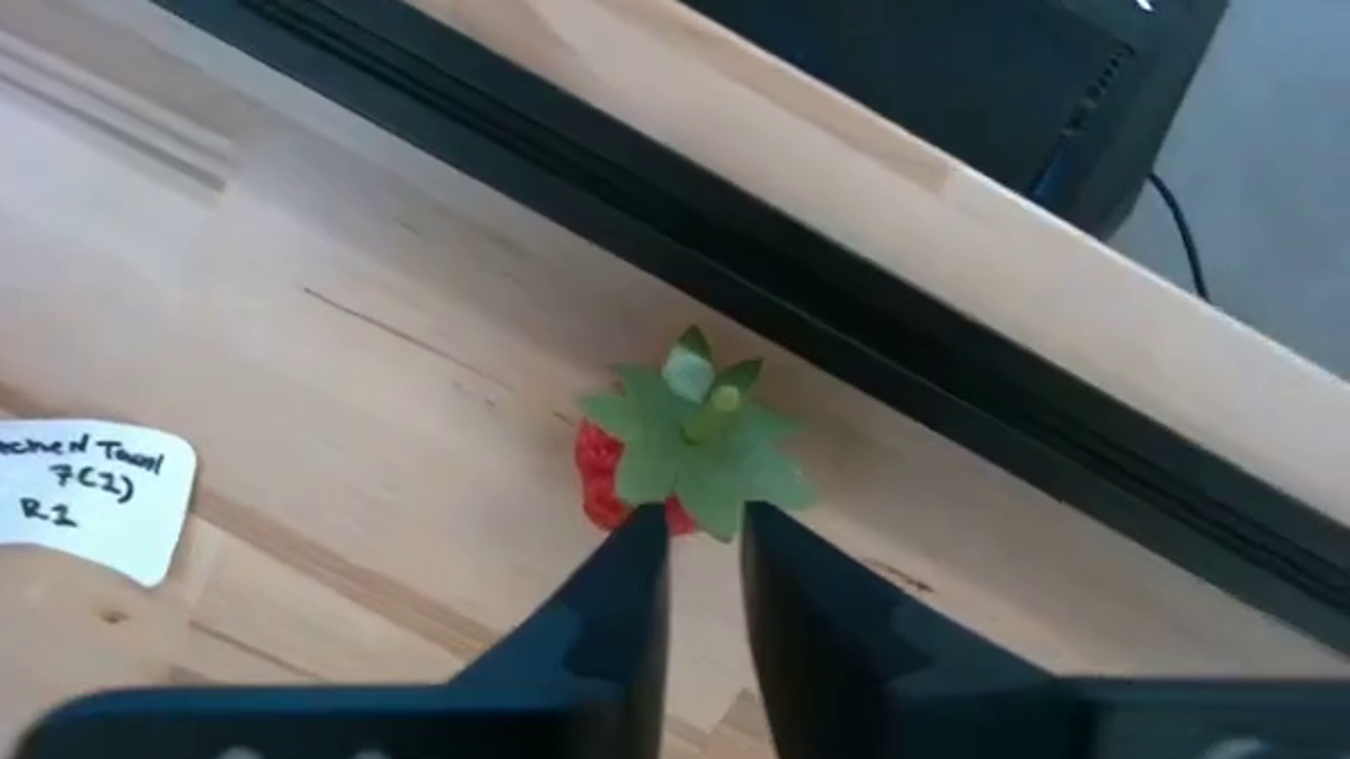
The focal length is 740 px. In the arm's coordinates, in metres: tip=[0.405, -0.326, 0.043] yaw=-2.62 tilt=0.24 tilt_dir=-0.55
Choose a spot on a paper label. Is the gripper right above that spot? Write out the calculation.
Paper label: pixel (55, 496)
Going straight down, the gripper lands at: (717, 505)
Error right in the picture: about -0.146 m
Error up in the picture: about -0.009 m
Picture right, in the arm's axes = (cos(yaw), sin(yaw)) = (cos(-2.62), sin(-2.62)) = (-0.867, -0.498)
Picture up, in the arm's axes = (-sin(yaw), cos(yaw)) = (0.498, -0.867)
Move = error right * picture right + error up * picture up = -0.146 * (-0.867, -0.498) + (-0.009) * (0.498, -0.867) = (0.122, 0.081) m
New position = tip + move = (0.405, -0.326) + (0.122, 0.081) = (0.527, -0.245) m
Distance to move = sqrt(0.122^2 + 0.081^2) = 0.146 m
Lined up (within 0.02 m)? 0.146 >= 0.02, so no
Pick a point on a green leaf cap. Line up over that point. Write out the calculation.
Green leaf cap: pixel (684, 451)
Going straight down, the gripper lands at: (717, 505)
Error right in the picture: about -0.006 m
Error up in the picture: about 0.008 m
Picture right, in the arm's axes = (cos(yaw), sin(yaw)) = (cos(-2.62), sin(-2.62)) = (-0.867, -0.498)
Picture up, in the arm's axes = (-sin(yaw), cos(yaw)) = (0.498, -0.867)
Move = error right * picture right + error up * picture up = -0.006 * (-0.867, -0.498) + 0.008 * (0.498, -0.867) = (0.009, -0.004) m
New position = tip + move = (0.405, -0.326) + (0.009, -0.004) = (0.414, -0.330) m
Distance to move = sqrt(0.009^2 + (-0.004)^2) = 0.010 m
Lined up before moving (within 0.02 m)? 0.010 < 0.02, so yes
